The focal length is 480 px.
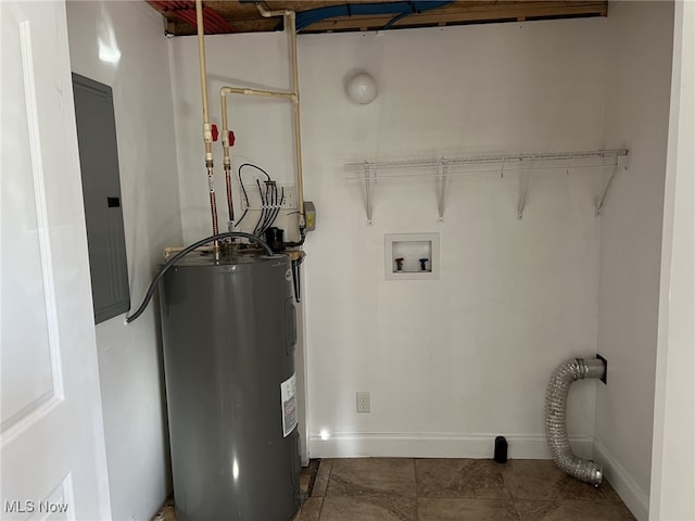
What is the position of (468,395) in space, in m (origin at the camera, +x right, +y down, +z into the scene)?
(0.62, 0.70, 2.46)

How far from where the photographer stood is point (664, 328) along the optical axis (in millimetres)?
869

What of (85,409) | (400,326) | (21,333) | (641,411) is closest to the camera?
(21,333)

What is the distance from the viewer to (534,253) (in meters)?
2.35

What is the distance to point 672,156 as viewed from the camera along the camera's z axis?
0.83m

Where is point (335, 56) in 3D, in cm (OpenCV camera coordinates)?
(-6, -98, 230)

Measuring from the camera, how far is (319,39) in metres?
2.29

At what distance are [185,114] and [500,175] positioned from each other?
1.56 meters

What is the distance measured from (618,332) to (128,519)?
7.25 ft

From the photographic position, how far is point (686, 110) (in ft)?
2.61

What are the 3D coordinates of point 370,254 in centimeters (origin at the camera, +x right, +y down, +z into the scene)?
(12, -3, 241)

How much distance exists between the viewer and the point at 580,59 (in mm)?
2225

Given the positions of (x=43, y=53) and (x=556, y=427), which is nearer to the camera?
(x=43, y=53)

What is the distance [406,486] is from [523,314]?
1011mm

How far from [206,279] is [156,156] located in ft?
2.41

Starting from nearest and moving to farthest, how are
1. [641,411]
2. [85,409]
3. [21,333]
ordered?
[21,333] < [85,409] < [641,411]

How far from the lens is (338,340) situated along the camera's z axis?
247 centimetres

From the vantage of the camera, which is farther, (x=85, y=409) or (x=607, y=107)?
(x=607, y=107)

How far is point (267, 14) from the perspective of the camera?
2.10 metres

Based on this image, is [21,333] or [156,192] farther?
[156,192]

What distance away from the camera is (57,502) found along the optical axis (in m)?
0.87

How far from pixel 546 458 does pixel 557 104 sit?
1.76 meters

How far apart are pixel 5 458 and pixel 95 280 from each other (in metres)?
0.97
